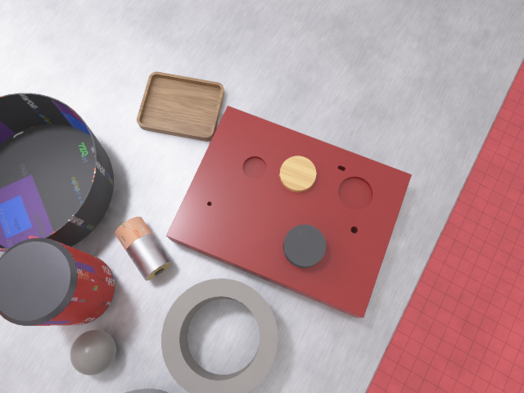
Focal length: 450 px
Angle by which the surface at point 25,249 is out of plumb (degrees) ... 90
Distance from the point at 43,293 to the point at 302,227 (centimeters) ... 24
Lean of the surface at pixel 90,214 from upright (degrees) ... 3
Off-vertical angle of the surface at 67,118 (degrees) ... 4
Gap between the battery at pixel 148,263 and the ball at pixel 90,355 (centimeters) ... 6
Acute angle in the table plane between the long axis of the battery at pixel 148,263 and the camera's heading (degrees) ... 36
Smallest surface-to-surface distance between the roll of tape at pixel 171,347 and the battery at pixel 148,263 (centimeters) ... 4
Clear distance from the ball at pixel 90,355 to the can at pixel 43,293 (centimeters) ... 1
